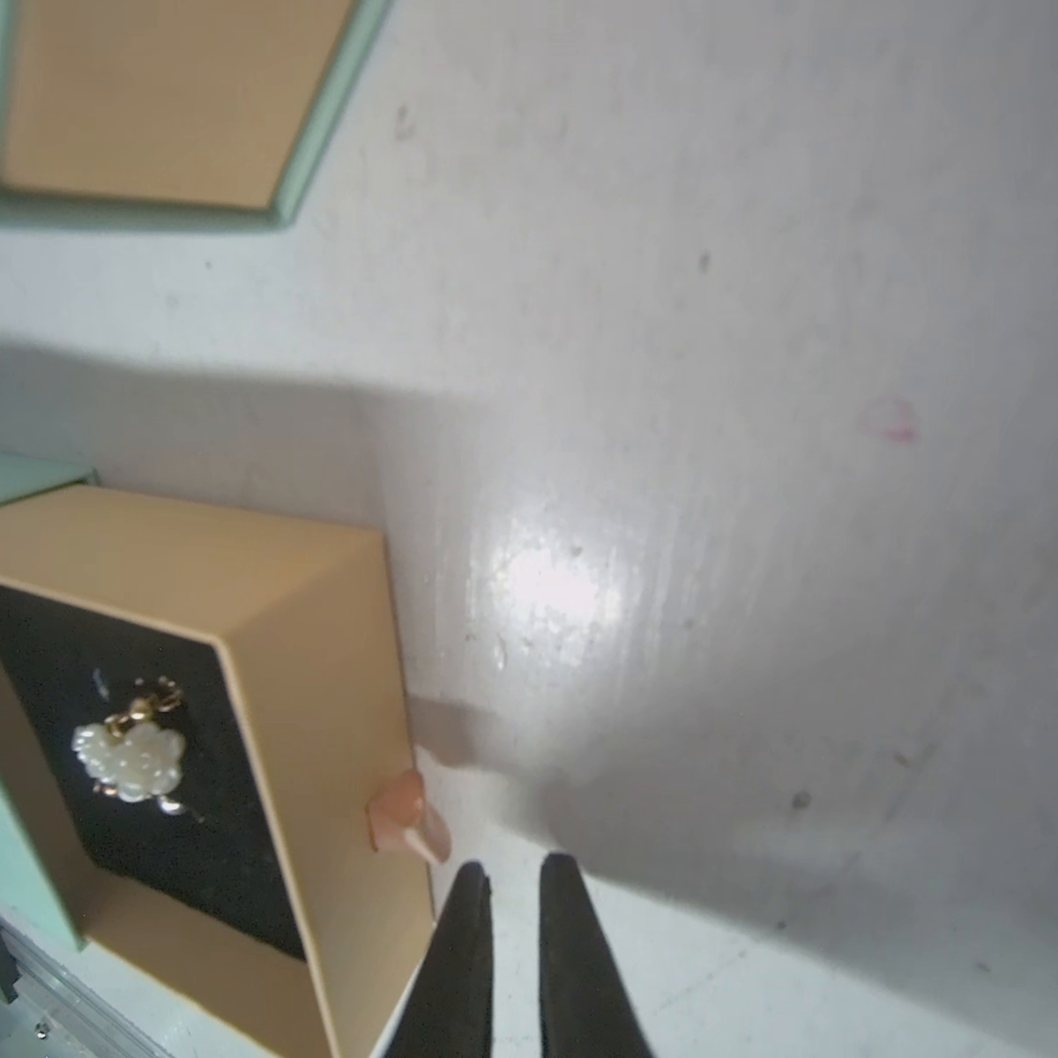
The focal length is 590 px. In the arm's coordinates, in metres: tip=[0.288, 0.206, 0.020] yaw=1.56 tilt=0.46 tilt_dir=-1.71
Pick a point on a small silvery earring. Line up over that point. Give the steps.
Small silvery earring: pixel (126, 751)
Going straight down, the gripper lands at: (500, 848)
Offset right in the picture ≈ -0.069 m
Offset up in the picture ≈ 0.006 m
Picture right, in the arm's axes = (cos(yaw), sin(yaw)) = (cos(1.56), sin(1.56)) = (0.011, 1.000)
Picture up, in the arm's axes = (-sin(yaw), cos(yaw)) = (-1.000, 0.011)
Move = offset right × picture right + offset up × picture up = -0.069 × (0.011, 1.000) + 0.006 × (-1.000, 0.011) = (-0.007, -0.069) m
New position = tip + move = (0.288, 0.206) + (-0.007, -0.069) = (0.281, 0.137) m
Distance to move = √((-0.007)² + (-0.069)²) = 0.069 m
Already lined up (within 0.02 m)? 0.069 ≥ 0.02, so no
